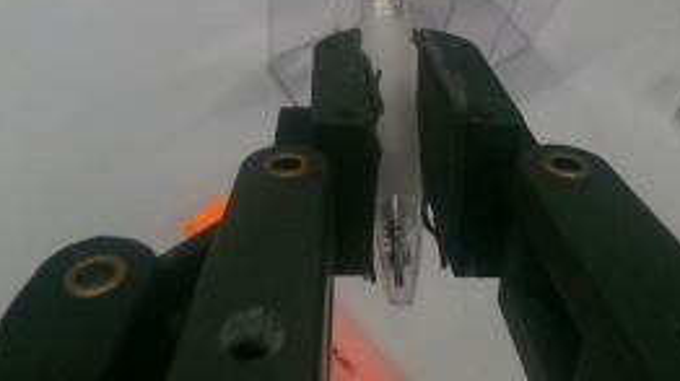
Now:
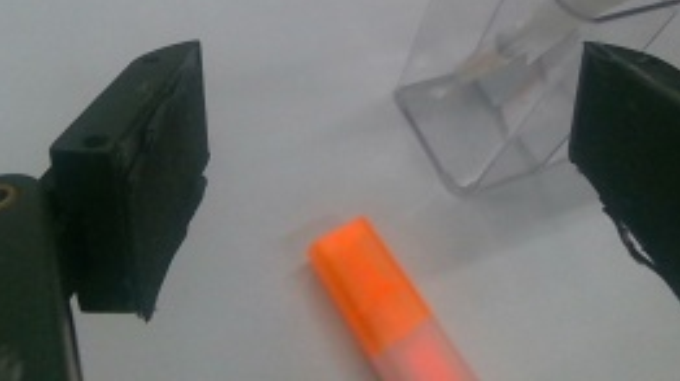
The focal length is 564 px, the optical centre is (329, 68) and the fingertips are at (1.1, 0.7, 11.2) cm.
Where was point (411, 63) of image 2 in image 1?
[273, 34]
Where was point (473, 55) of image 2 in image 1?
[336, 15]
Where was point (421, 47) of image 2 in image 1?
[277, 18]
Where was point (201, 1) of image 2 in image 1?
[68, 3]
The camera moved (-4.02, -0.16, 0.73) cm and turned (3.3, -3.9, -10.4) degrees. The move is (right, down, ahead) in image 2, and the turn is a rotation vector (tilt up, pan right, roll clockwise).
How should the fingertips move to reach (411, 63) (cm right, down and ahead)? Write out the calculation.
Same point in image 1: (273, 34)
Lens distortion: small
Without the rotation = (273, 34) rotated by (-3.3, 3.9, 10.4) degrees = (316, 60)
Parallax in x = 316 - 411 = -95 px
Pixels from centre = 316 - 329 = -13 px
Depth = (focal length * move right - pixels from centre * move ahead) / parallax = (564 * (-4.02) - (-13) * 0.73) / (-95) = (-2267.28 - (-9.49)) / (-95) = -2257.79 / (-95) = 23.8 cm
Right of the camera = (x - centre x) * depth / focal length = (411 - 329) * 23.8 / 564 = 3.5 cm
Down from the camera = (y - centre y) * depth / focal length = (63 - 68) * 23.8 / 564 = -0.2 cm
Offset = (right, down, depth) - fingertips = (3.5, -0.2, 23.8) - (1.1, 0.7, 11.2) = (2.4, -0.9, 12.6) cm
Between the fingers? no
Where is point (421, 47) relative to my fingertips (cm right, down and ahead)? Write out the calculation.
Same point in image 1: (277, 18)
Lens distortion: small
Without the rotation = (277, 18) rotated by (-3.3, 3.9, 10.4) degrees = (322, 46)
Parallax in x = 322 - 421 = -99 px
Pixels from centre = 322 - 329 = -7 px
Depth = (focal length * move right - pixels from centre * move ahead) / parallax = (564 * (-4.02) - (-7) * 0.73) / (-99) = (-2267.28 - (-5.11)) / (-99) = -2262.17 / (-99) = 22.9 cm
Right of the camera = (x - centre x) * depth / focal length = (421 - 329) * 22.9 / 564 = 3.7 cm
Down from the camera = (y - centre y) * depth / focal length = (47 - 68) * 22.9 / 564 = -0.9 cm
Offset = (right, down, depth) - fingertips = (3.7, -0.9, 22.9) - (1.1, 0.7, 11.2) = (2.6, -1.6, 11.7) cm
Between the fingers? no
